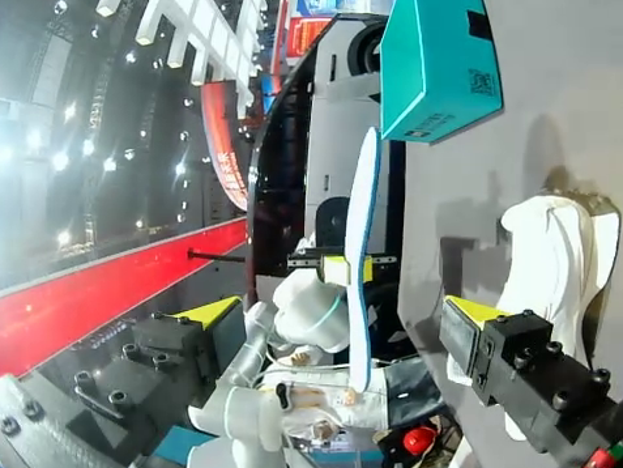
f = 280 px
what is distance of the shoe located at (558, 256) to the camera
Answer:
Around 0.155 m.
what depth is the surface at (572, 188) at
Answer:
Around 0.202 m.
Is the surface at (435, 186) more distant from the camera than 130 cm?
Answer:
No.
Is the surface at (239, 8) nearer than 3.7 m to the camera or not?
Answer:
No.
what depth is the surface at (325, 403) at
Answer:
Around 1.283 m.
